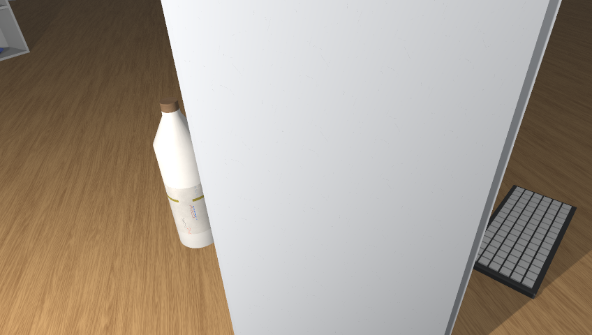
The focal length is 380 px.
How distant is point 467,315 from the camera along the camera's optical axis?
0.645 m

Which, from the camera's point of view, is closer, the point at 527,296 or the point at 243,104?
the point at 243,104

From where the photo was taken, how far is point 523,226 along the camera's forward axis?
790mm

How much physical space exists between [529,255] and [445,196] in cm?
50.3

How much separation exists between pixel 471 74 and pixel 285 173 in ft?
0.518

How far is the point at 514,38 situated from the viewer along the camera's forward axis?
276mm

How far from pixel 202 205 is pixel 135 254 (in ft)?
0.611

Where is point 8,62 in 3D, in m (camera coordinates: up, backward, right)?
(0.506, -1.852, -1.388)

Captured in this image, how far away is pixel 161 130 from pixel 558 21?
7.578 feet

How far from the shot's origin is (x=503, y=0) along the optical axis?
0.258 meters

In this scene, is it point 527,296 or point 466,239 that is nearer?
point 466,239

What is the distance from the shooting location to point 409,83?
0.918 feet

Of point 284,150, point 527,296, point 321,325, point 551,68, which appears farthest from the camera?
point 551,68

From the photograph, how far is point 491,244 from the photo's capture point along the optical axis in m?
0.751

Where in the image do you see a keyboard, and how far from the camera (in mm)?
[523,239], 759 mm

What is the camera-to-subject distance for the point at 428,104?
0.293 metres

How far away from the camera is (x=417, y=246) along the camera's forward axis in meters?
0.383

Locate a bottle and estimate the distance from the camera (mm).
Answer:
(181,176), 692 mm

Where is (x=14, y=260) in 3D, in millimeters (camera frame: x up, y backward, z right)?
(-190, -785, -575)
